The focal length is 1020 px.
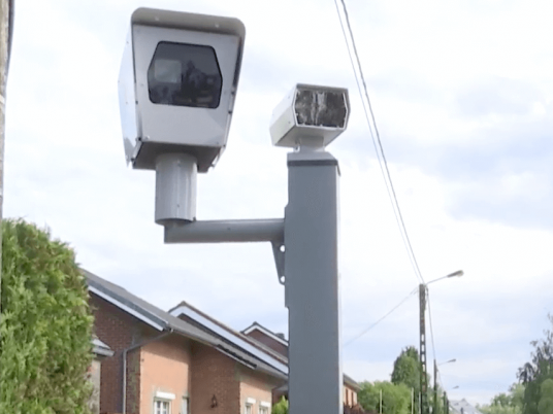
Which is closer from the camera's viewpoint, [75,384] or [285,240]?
[285,240]

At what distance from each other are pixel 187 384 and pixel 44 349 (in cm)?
2095

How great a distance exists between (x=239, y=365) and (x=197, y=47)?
27.8 m

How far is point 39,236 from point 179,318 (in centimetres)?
2528

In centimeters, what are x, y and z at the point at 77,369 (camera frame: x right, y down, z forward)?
(-202, 165, 1034)

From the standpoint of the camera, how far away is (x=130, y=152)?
3812mm

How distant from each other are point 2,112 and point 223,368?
89.7ft

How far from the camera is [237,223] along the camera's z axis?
375 cm

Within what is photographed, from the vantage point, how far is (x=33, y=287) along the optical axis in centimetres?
929

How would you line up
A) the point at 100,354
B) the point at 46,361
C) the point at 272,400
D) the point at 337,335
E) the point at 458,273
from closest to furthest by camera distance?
the point at 337,335 < the point at 46,361 < the point at 100,354 < the point at 458,273 < the point at 272,400

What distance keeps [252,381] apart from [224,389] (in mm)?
3149

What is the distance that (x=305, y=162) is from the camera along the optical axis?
3.49 meters

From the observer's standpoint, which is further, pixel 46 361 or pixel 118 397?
pixel 118 397

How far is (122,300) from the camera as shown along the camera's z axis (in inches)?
1010

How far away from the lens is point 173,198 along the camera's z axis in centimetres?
374

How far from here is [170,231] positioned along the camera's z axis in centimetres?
380

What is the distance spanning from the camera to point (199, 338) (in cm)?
2809

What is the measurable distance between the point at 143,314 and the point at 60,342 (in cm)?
1558

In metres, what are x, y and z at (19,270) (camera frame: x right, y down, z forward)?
(-2.30, 0.57, 9.10)

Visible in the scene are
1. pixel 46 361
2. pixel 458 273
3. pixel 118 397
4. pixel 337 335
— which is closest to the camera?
pixel 337 335

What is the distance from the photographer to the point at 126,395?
24.9 meters

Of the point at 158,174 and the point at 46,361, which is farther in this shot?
the point at 46,361

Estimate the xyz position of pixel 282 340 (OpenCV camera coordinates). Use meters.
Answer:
(0.34, 7.97, 60.86)
